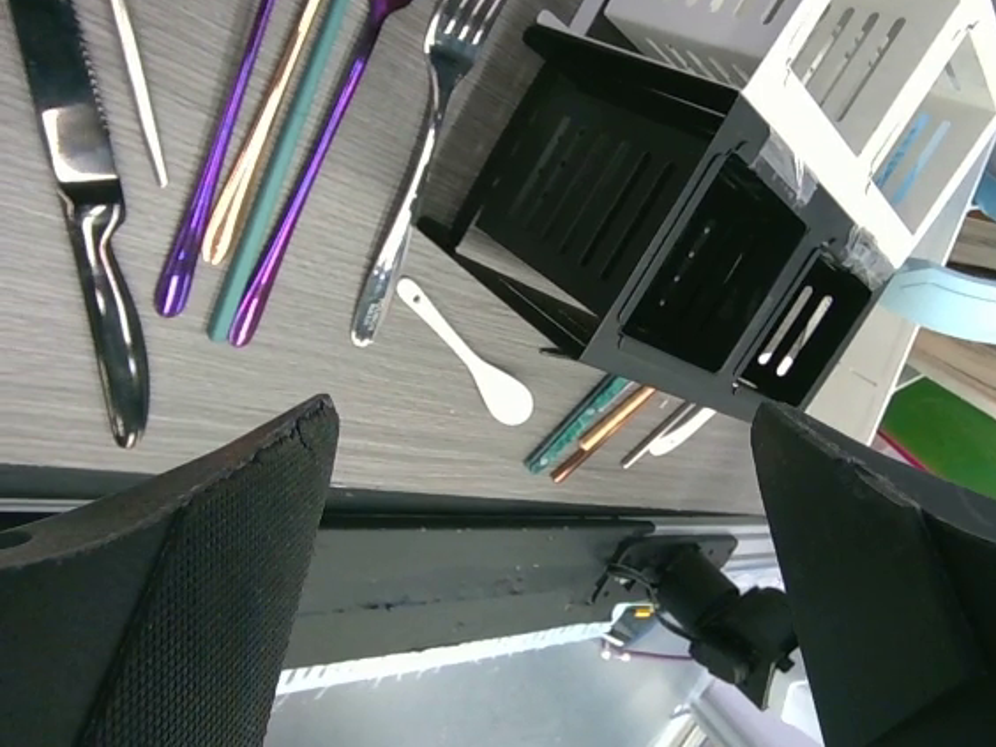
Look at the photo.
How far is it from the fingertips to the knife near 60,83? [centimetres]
About 20.0 centimetres.
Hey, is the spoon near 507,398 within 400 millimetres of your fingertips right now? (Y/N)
Y.
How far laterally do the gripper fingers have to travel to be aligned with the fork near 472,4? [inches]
1.4 inches left.
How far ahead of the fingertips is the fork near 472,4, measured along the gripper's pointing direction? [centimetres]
About 21.4 centimetres.
